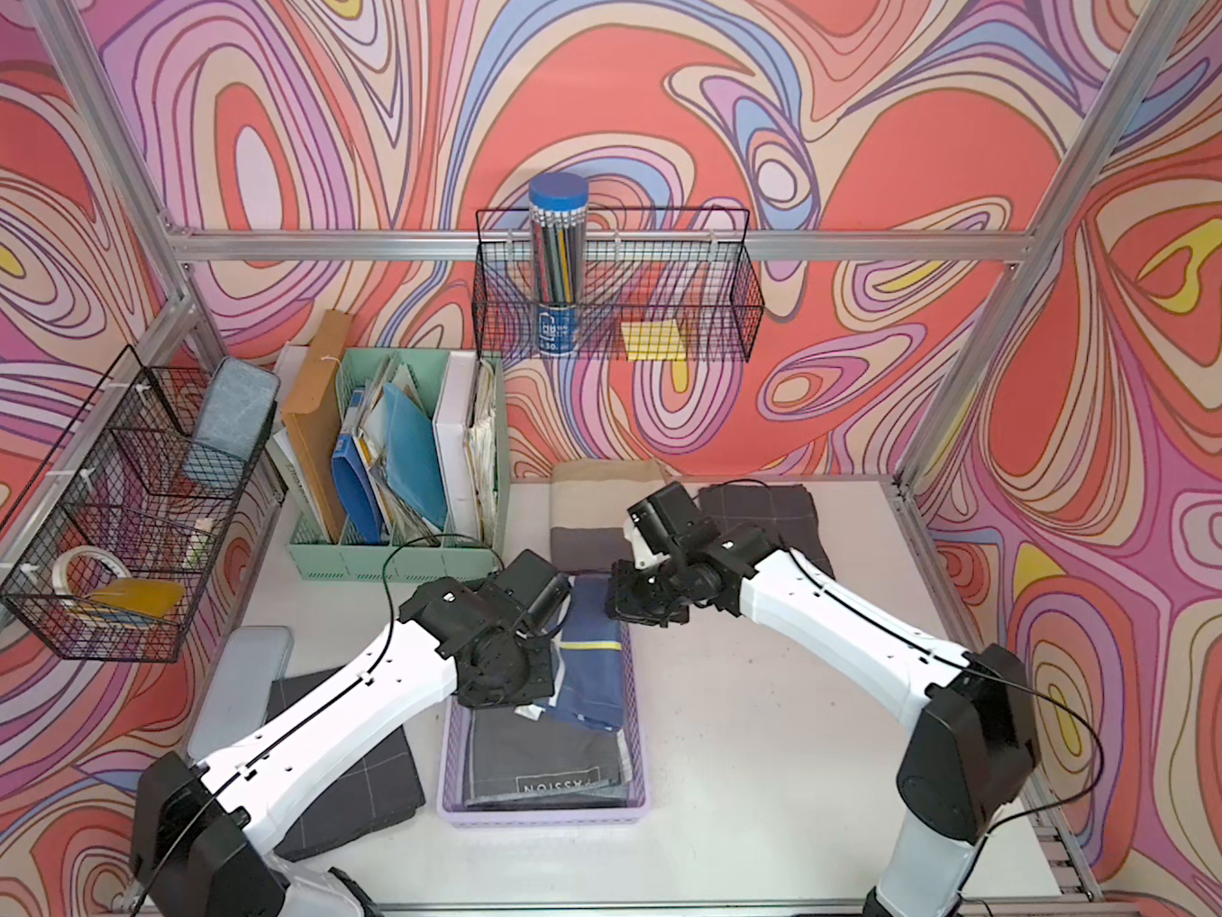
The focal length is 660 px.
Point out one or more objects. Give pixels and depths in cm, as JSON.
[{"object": "blue folder in organizer", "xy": [351, 473], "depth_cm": 97.0}, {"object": "green file organizer", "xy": [421, 437], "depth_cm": 95.4}, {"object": "brown envelope folder", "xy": [315, 407], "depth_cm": 84.6}, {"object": "white binder in organizer", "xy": [451, 423], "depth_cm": 93.2}, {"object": "yellow sticky notes", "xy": [664, 341], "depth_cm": 92.9}]
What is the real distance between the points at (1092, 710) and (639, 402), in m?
0.770
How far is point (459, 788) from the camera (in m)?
0.862
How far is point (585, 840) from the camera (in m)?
0.835
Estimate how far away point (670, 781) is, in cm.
90.6
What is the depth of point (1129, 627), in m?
0.776
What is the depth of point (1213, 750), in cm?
67.9
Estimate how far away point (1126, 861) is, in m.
0.800
